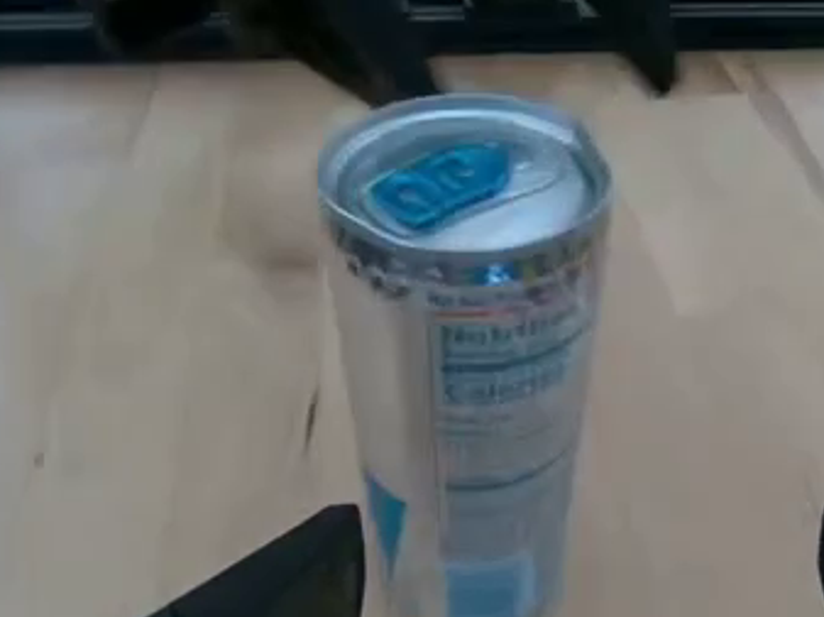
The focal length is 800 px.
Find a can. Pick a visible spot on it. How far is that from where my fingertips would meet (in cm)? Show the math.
Where the fingertips would meet: at (586, 544), depth ≈ 10.9 cm
Can: at (463, 363), depth ≈ 14.8 cm
Ahead = object depth - fingertip depth = 14.8 - 10.9 = 3.9 cm
Right of the fingertips ≈ -1.9 cm
Down from the fingertips ≈ -2.7 cm
Distance = √(ahead² + right² + down²) = √(3.9² + (-1.9)² + (-2.7)²) = 5.1 cm
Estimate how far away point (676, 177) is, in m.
0.39
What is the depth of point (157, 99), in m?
0.42
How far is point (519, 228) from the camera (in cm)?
13.6
